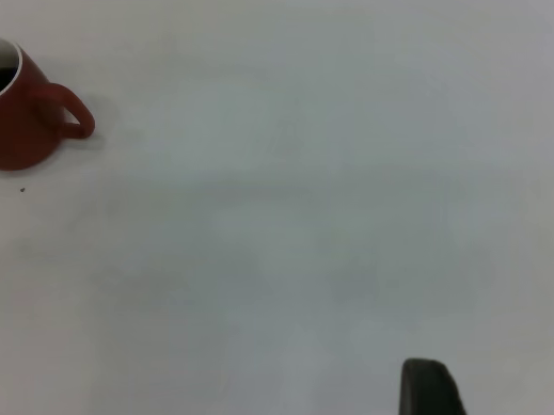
Report the depth value at the spot at (360,186). Use inches. Answer: The depth is 21.8 inches.
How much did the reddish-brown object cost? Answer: Can't tell from the photo
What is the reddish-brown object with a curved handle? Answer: A mug
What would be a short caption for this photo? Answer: Red-brown mug on a pale surface
Which is closer to the camera if you compare the spot at (515,16) and the cup near (2,131)? Answer: The cup near (2,131) is closest.
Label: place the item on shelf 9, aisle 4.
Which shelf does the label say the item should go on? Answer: The label says the item should go on shelf 9.
